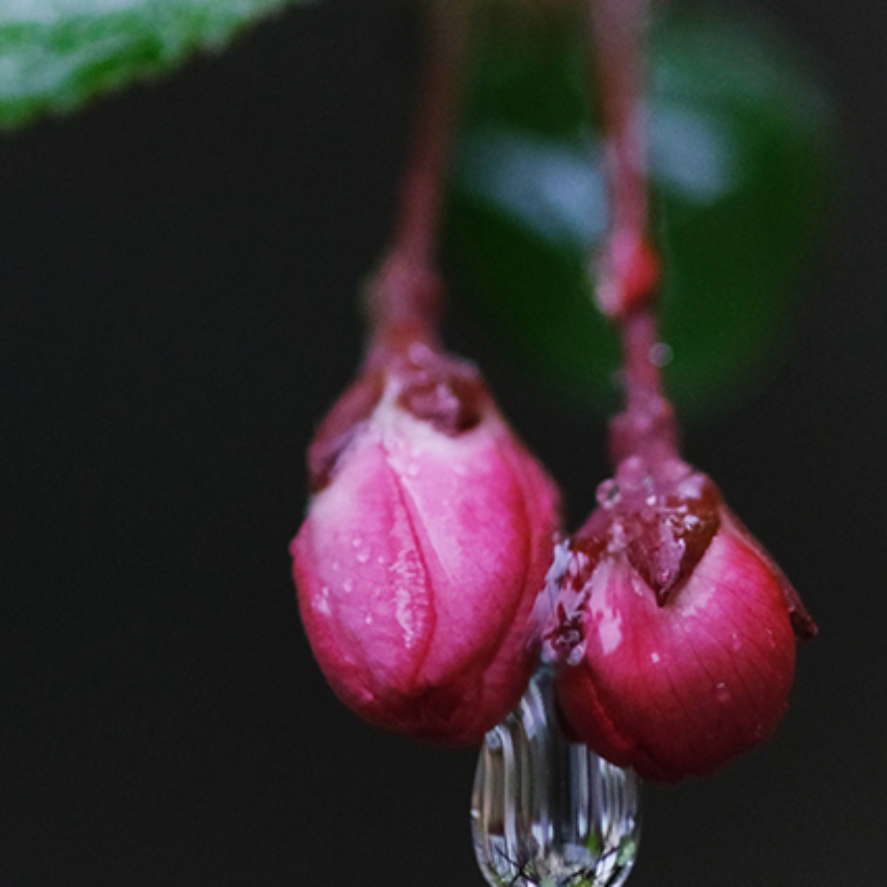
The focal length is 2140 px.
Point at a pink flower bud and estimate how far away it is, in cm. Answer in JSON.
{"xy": [424, 549], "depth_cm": 6.2}
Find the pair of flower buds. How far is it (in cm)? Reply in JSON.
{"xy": [524, 590], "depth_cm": 6.3}
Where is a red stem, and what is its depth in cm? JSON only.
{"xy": [628, 208], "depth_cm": 7.7}
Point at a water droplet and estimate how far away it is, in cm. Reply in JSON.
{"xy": [551, 813], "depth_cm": 6.7}
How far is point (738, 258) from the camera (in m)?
0.111
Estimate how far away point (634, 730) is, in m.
0.062
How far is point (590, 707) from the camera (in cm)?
6.2
